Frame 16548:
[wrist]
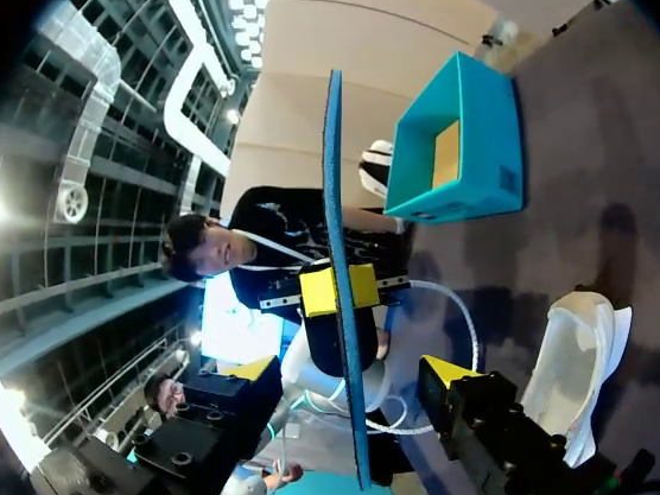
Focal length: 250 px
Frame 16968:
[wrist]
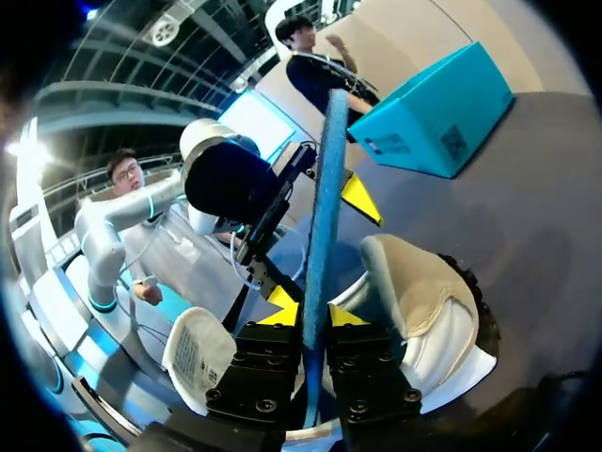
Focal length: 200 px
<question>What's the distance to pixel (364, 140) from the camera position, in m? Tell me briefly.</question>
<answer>The camera is separated from pixel (364, 140) by 0.48 m.</answer>
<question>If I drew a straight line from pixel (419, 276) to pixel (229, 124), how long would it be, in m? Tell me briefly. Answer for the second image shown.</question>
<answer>The distance from pixel (419, 276) to pixel (229, 124) is 1.91 m.</answer>
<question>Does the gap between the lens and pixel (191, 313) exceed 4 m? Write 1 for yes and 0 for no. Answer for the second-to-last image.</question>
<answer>1</answer>
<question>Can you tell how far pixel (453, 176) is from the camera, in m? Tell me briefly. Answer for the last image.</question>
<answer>Judging by eye, pixel (453, 176) is 0.24 m from the camera.</answer>
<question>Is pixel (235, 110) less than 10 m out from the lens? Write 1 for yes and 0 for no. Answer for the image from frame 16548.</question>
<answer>1</answer>
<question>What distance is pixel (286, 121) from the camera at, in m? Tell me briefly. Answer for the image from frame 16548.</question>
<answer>The camera sees pixel (286, 121) at a depth of 1.92 m.</answer>
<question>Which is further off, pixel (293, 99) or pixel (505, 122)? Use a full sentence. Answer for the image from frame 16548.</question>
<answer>Between pixel (293, 99) and pixel (505, 122), the greater distance from the camera belongs to pixel (293, 99).</answer>
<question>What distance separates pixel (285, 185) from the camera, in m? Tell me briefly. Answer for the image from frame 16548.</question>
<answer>The camera is separated from pixel (285, 185) by 1.97 m.</answer>
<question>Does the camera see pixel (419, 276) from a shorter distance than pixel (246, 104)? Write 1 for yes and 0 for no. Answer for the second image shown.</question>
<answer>1</answer>
